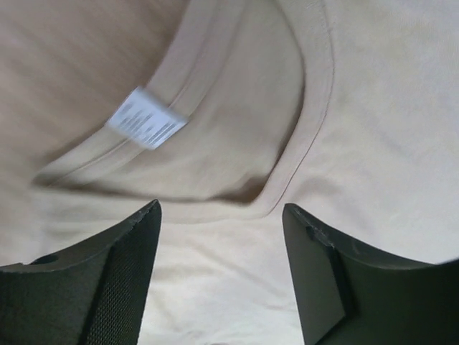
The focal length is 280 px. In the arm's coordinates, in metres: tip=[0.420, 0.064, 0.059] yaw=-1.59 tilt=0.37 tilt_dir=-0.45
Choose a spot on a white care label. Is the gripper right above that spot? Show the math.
White care label: at (142, 118)
Where the gripper would land: (214, 171)
Gap right in the picture ≈ -0.039 m
Gap up in the picture ≈ 0.040 m
Picture right, in the arm's axes = (cos(yaw), sin(yaw)) = (cos(-1.59), sin(-1.59)) = (-0.019, -1.000)
Picture up, in the arm's axes = (-sin(yaw), cos(yaw)) = (1.000, -0.019)
Move = gap right · picture right + gap up · picture up = -0.039 · (-0.019, -1.000) + 0.040 · (1.000, -0.019) = (0.041, 0.038) m
Target = tip + move = (0.420, 0.064) + (0.041, 0.038) = (0.461, 0.102) m
Length of the move = √(0.041² + 0.038²) = 0.056 m
Lined up (within 0.02 m)? 0.056 ≥ 0.02, so no
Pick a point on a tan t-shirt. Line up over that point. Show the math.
Tan t-shirt: at (319, 104)
Where the gripper would land: (214, 171)
Gap right in the picture ≈ 0.063 m
Gap up in the picture ≈ 0.042 m
Picture right, in the arm's axes = (cos(yaw), sin(yaw)) = (cos(-1.59), sin(-1.59)) = (-0.019, -1.000)
Picture up, in the arm's axes = (-sin(yaw), cos(yaw)) = (1.000, -0.019)
Move = gap right · picture right + gap up · picture up = 0.063 · (-0.019, -1.000) + 0.042 · (1.000, -0.019) = (0.041, -0.064) m
Target = tip + move = (0.420, 0.064) + (0.041, -0.064) = (0.461, 0.000) m
Length of the move = √(0.041² + (-0.064)²) = 0.076 m
Lined up before the move (within 0.02 m)? 0.076 ≥ 0.02, so no
